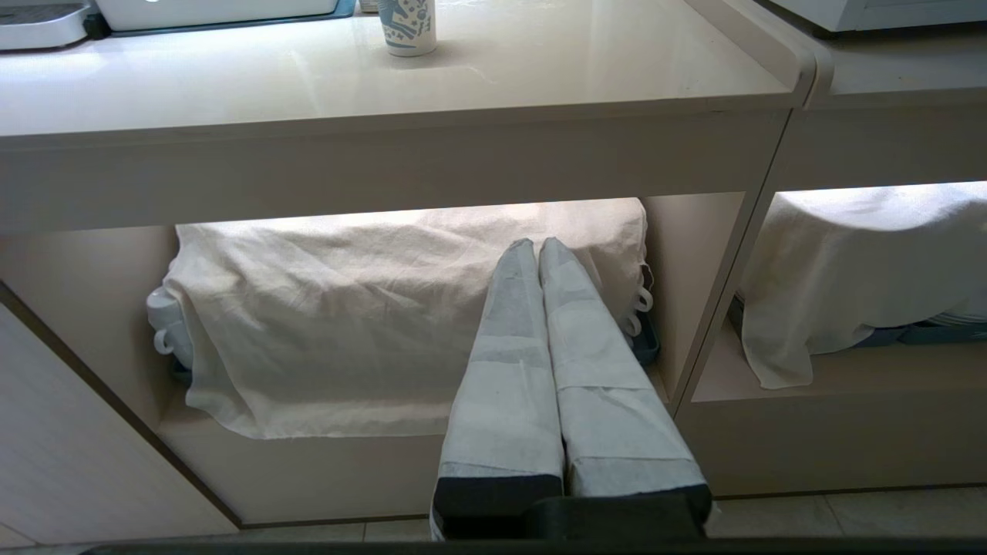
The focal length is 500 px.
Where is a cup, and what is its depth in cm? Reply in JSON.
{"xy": [409, 45], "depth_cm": 51.8}
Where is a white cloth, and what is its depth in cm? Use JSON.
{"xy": [868, 259], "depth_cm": 71.4}
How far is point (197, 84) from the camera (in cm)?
49.2
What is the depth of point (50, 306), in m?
0.602
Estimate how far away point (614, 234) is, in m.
0.737
